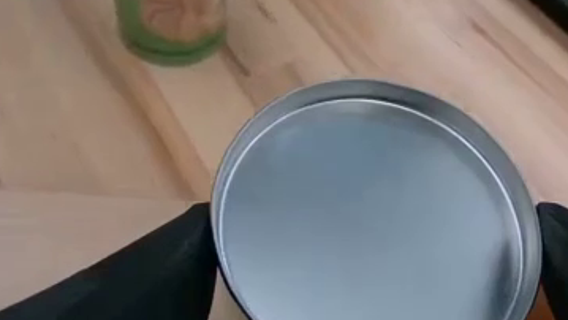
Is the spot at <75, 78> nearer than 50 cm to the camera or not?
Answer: yep
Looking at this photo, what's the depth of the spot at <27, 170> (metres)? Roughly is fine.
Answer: 0.27 m
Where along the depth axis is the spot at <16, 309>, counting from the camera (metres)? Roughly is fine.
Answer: 0.07 m
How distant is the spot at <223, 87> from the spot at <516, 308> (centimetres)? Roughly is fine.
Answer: 24 cm
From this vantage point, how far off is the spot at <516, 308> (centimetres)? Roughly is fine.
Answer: 10 cm
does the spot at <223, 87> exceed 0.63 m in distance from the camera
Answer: nope
